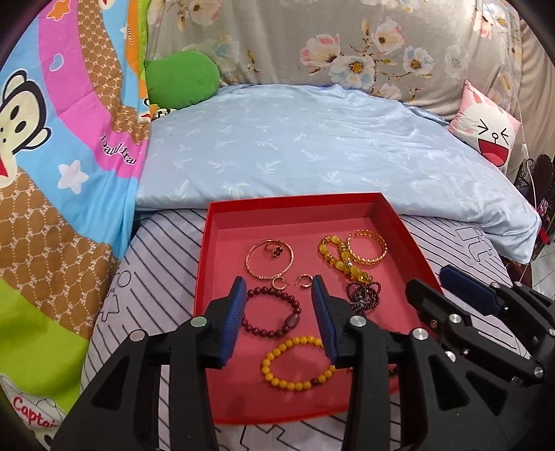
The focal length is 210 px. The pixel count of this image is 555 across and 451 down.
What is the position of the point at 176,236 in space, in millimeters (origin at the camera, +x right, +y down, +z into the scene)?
(-146, 16, 285)

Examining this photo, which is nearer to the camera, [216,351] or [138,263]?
[216,351]

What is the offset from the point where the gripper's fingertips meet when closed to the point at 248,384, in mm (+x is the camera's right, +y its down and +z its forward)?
(-27, 112, 25)

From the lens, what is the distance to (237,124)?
488 millimetres

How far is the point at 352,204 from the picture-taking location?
0.950 feet

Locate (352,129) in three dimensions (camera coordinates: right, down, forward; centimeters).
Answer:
(19.6, -25.2, 49.6)

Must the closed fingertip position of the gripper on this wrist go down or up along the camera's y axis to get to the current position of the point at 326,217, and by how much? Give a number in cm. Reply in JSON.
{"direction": "up", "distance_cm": 4.6}

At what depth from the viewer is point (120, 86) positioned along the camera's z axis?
1.100 ft

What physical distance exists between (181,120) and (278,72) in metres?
0.534

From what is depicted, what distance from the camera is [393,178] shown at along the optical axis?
0.337m

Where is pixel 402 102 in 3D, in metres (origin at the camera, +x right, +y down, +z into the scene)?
(0.645, -0.634, 0.825)

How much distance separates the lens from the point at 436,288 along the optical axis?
0.564 feet

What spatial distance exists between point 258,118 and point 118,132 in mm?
364

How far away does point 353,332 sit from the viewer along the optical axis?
0.232 ft

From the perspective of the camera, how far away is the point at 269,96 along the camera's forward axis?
0.728m

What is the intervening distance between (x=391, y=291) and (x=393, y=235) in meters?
0.076

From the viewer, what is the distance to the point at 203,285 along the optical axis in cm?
19.5

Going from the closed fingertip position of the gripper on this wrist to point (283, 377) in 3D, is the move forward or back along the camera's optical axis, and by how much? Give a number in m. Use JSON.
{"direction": "forward", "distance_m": 0.030}

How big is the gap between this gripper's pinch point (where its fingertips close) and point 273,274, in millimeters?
116

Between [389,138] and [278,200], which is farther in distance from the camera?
[389,138]

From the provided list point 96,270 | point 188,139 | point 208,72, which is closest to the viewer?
point 96,270

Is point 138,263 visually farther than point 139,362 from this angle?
Yes

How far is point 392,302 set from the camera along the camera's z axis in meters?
0.213

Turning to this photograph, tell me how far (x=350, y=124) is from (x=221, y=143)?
0.361 meters

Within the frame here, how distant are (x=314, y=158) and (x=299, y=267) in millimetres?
214

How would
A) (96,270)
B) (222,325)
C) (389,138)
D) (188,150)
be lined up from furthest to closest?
(389,138)
(188,150)
(96,270)
(222,325)

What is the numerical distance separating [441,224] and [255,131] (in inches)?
17.06
